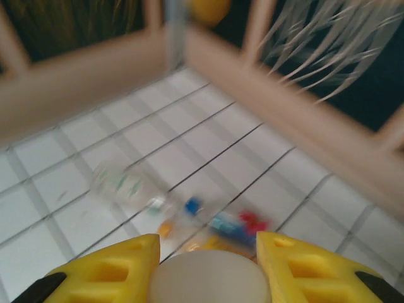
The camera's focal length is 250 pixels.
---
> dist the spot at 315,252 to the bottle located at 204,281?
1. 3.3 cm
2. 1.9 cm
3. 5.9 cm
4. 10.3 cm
1
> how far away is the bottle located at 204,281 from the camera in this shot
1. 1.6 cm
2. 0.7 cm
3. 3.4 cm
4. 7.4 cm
4
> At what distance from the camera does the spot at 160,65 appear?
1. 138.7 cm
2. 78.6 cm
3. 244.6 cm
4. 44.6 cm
2
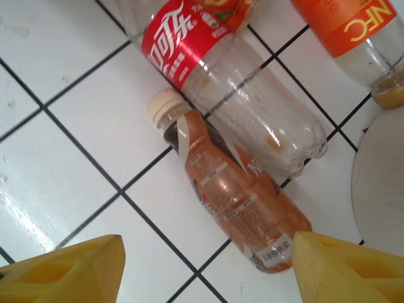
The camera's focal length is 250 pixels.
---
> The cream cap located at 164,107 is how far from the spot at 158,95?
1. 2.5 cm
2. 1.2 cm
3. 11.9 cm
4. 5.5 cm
2
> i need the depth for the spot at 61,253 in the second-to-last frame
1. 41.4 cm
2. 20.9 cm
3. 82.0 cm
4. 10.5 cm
1
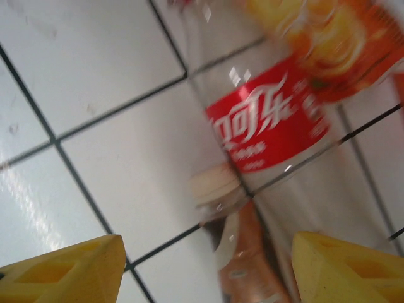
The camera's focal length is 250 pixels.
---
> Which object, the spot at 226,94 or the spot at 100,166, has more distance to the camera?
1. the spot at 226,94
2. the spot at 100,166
2
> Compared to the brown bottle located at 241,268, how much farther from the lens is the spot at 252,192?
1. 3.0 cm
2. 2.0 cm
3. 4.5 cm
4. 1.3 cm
3
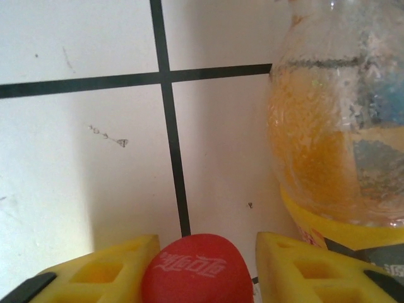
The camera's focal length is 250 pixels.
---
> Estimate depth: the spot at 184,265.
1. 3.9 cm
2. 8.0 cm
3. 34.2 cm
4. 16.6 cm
2
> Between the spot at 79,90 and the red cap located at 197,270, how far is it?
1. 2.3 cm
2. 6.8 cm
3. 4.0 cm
2
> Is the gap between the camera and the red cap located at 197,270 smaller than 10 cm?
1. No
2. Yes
2
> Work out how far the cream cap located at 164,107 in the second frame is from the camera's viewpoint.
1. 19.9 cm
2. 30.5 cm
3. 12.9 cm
1
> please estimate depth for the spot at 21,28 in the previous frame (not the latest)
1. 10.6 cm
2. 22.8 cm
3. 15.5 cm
3
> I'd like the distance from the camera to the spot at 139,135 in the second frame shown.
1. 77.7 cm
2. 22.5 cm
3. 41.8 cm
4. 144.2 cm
2
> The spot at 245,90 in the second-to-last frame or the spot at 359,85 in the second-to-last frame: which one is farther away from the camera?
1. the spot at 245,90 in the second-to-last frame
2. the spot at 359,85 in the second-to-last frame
2
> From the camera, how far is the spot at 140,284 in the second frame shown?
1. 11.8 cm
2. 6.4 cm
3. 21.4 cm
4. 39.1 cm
3
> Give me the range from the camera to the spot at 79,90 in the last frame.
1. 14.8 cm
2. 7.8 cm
2
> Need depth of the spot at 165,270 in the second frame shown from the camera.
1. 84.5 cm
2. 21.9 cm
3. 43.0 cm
2
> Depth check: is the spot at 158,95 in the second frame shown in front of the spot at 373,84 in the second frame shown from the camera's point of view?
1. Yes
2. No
1
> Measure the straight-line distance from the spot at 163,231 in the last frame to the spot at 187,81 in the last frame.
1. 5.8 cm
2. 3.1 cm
1
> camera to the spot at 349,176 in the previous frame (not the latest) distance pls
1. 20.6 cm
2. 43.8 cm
1
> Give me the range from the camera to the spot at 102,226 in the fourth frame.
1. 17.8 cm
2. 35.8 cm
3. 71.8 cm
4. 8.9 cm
4
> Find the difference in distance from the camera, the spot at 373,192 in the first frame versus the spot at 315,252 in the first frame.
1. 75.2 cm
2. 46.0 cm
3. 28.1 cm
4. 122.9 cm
2
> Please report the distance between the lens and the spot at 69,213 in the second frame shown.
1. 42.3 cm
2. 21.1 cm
2
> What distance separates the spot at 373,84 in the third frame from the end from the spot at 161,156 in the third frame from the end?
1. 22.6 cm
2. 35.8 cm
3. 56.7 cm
1
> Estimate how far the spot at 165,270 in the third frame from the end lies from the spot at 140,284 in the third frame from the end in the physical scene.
2.4 cm
